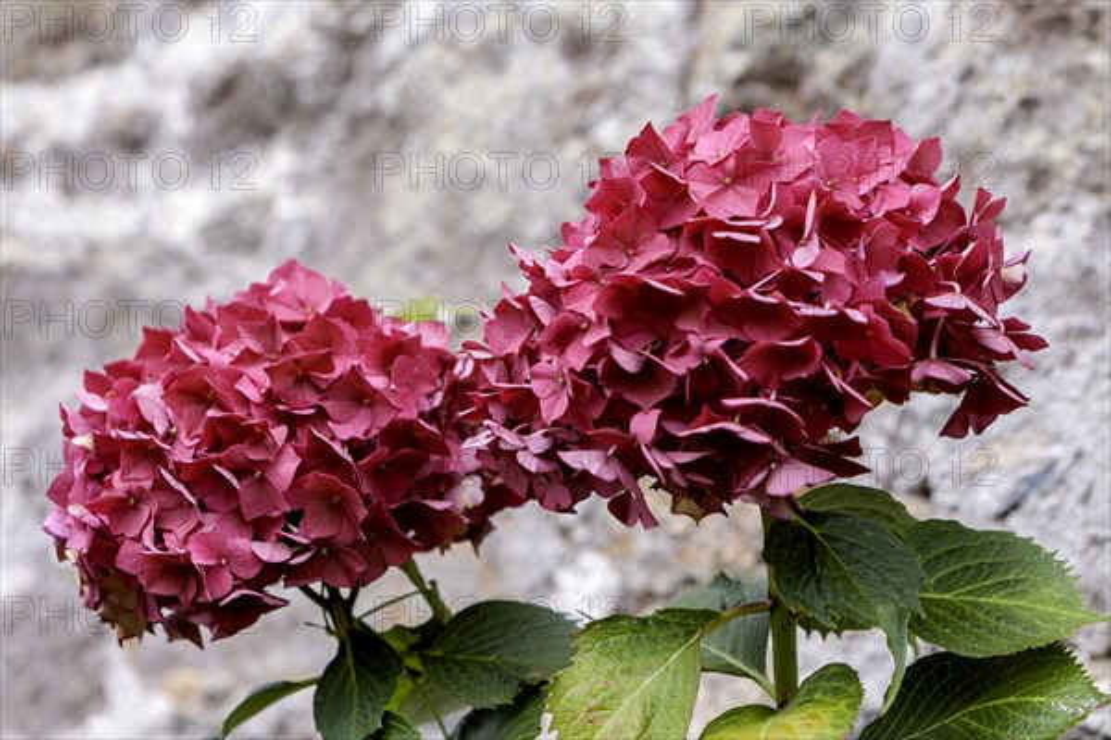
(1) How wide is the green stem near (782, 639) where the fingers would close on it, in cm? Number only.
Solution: 0.8
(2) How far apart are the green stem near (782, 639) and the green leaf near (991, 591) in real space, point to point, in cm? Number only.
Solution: 7.4
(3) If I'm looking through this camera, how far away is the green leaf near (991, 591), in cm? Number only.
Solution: 67.2
